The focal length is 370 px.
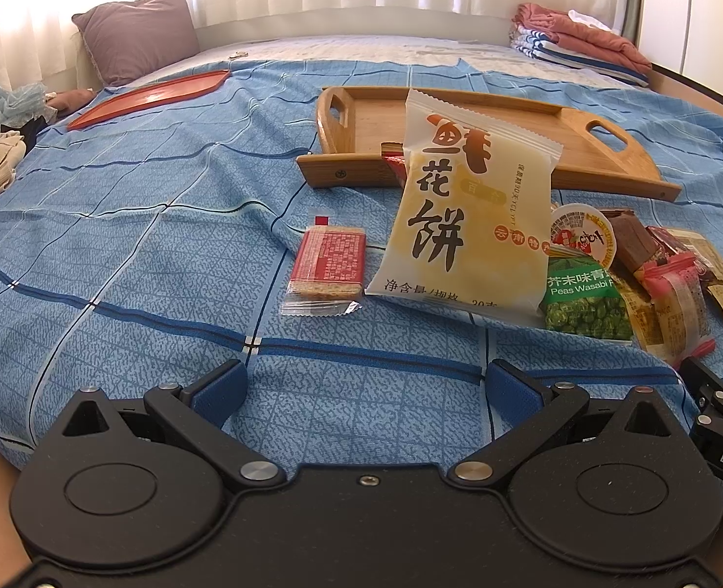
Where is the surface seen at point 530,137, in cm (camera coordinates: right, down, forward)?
(9.2, -8.4, 17.1)

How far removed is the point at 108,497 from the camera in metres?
0.045

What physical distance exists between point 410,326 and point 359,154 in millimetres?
148

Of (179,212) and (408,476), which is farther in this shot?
(179,212)

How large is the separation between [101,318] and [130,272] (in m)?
0.039

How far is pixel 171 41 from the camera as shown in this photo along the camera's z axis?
1148 mm

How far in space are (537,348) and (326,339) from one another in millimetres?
96

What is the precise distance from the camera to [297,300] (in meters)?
0.173

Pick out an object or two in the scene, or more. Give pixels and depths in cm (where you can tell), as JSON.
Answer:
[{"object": "pale yellow flower-cake pack", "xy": [469, 213], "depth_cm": 16.5}, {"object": "mauve pillow", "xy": [136, 34], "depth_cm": 94.7}, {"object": "green wasabi pea pack", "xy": [586, 296], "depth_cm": 15.5}, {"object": "wooden tray", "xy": [586, 129], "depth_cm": 38.5}, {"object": "red cracker pack", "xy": [328, 267], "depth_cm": 18.5}, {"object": "orange-red tray", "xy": [146, 98]}]

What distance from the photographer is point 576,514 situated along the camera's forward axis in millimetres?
43

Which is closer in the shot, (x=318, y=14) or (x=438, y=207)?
(x=438, y=207)

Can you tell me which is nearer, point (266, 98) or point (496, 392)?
point (496, 392)

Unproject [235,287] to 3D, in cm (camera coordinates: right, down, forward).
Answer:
(-6.7, -0.3, 18.6)

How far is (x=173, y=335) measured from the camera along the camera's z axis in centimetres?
16.2

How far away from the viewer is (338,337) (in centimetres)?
16.2

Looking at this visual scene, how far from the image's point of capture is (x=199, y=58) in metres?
1.142

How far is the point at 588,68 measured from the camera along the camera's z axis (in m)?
1.022

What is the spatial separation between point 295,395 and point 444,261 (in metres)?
0.088
